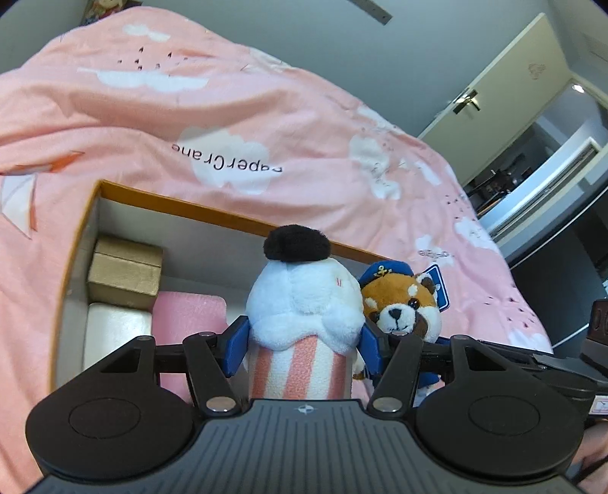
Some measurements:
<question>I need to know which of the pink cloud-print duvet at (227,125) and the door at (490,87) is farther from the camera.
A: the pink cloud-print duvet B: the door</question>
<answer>B: the door</answer>
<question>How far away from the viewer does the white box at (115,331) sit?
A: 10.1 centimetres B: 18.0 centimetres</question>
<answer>B: 18.0 centimetres</answer>
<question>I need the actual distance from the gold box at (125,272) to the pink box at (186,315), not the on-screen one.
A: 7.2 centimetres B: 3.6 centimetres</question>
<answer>A: 7.2 centimetres</answer>
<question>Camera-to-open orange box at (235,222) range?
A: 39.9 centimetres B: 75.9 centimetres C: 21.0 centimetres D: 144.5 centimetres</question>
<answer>C: 21.0 centimetres</answer>
